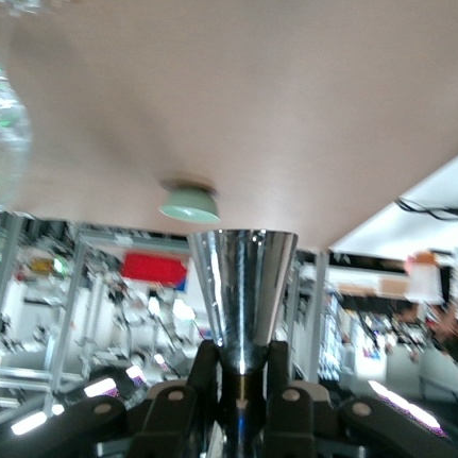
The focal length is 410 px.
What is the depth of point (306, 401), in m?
0.116
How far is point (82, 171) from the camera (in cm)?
89.6
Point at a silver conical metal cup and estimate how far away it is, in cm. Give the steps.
Location: (242, 265)
Edge pixels: (239, 373), (242, 231)
Apparent size = √((242 - 239)² + (373 - 231)²) = 142 px
Physical size ≈ 5.0 cm
Depth = focal length × physical size / apparent size = 410 × 5.0 / 142 = 14.4 cm
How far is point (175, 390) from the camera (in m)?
0.121
